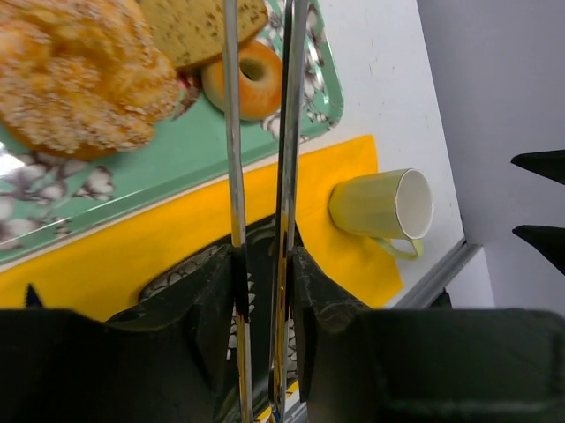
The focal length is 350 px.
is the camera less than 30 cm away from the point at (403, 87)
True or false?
False
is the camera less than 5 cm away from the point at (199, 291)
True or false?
False
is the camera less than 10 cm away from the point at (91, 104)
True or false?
False
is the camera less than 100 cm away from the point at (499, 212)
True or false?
True
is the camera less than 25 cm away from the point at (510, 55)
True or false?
False
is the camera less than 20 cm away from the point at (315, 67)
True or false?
False
